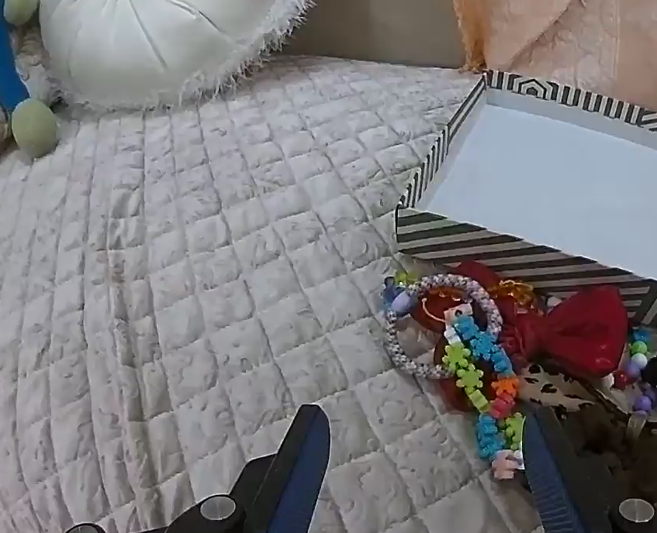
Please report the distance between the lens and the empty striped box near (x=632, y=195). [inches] 12.1
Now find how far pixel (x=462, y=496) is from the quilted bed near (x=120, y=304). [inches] 9.2
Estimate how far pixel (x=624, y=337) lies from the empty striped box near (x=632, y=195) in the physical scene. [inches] 6.4
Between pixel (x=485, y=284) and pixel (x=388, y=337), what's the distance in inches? 2.3
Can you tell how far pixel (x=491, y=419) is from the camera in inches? 7.6
